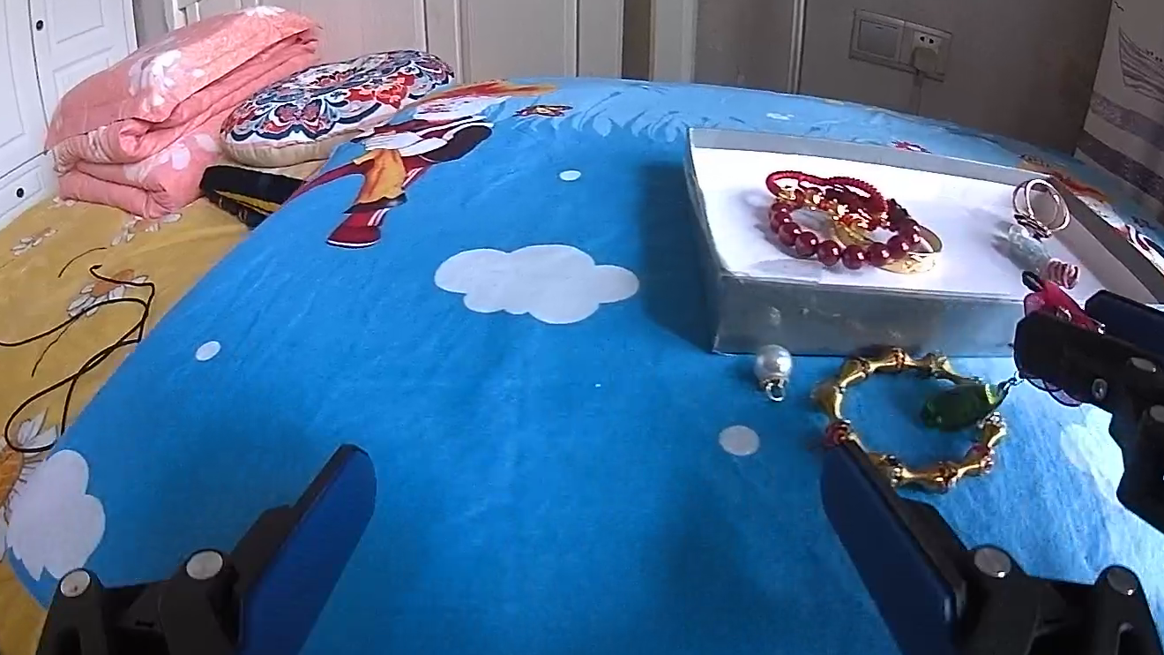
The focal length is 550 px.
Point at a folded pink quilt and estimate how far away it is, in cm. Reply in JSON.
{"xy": [177, 114], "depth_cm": 70.9}
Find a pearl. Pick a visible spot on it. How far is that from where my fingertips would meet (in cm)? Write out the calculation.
Where the fingertips would meet: at (597, 440), depth ≈ 13.1 cm
Pearl: at (772, 365), depth ≈ 17.7 cm
Ahead = object depth - fingertip depth = 17.7 - 13.1 = 4.6 cm
Right of the fingertips ≈ 5.9 cm
Down from the fingertips ≈ -1.2 cm
Straight-line distance = √(ahead² + right² + down²) = √(4.6² + 5.9² + (-1.2)²) = 7.6 cm
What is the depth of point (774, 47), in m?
0.818
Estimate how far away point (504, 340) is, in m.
0.203
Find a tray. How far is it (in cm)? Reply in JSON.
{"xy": [822, 325], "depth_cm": 18.4}
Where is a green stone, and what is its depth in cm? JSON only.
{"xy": [968, 404], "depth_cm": 15.4}
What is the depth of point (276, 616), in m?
0.064
